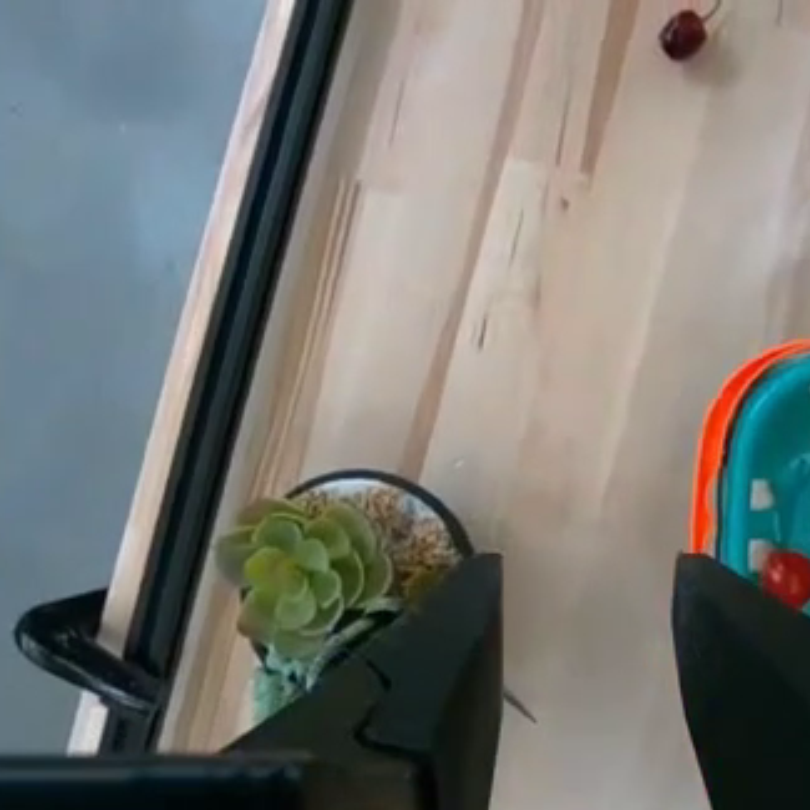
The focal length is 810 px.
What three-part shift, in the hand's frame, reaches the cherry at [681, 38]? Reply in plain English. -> The fingertips need to go 60 mm right, 110 mm up and 320 mm forward.
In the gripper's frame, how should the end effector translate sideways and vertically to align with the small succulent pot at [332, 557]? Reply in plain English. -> The in-plane displacement from the gripper axis to the small succulent pot at [332, 557] amounts to 87 mm left and 90 mm down.
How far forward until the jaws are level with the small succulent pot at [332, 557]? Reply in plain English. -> 187 mm in the pointing direction.
